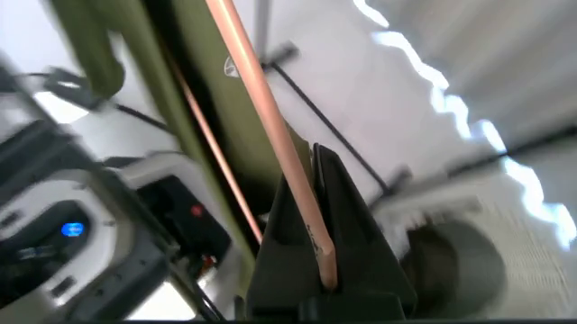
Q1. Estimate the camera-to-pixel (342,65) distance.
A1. About 51.2 inches.

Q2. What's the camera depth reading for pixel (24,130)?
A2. About 14.3 inches.

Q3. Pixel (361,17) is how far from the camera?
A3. About 54.5 inches.

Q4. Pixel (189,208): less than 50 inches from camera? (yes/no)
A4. Yes.

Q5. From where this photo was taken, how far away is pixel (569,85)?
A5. About 37.0 inches.

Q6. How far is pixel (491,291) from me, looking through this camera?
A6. About 32.9 inches.

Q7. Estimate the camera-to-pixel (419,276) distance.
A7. About 41.5 inches.

